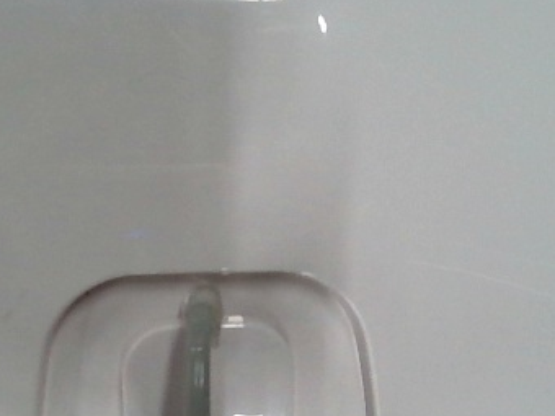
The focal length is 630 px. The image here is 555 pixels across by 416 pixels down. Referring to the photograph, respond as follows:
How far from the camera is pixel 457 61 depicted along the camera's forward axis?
0.194 metres

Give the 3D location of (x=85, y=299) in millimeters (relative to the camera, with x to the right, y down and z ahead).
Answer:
(-57, 27, 185)

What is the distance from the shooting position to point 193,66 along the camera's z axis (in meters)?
0.184

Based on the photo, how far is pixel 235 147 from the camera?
18.8 cm

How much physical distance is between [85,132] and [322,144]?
69 mm

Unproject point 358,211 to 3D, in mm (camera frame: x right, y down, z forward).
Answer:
(24, 1, 196)

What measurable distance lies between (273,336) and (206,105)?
0.235ft

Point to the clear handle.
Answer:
(198, 359)

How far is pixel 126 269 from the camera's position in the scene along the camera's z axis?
0.609 feet

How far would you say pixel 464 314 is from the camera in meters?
0.195

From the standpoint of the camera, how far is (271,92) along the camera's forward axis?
189 mm

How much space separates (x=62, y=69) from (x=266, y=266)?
0.082 meters

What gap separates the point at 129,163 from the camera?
18.4 cm

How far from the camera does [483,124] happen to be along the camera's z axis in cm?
19.5

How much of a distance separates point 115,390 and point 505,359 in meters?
0.119
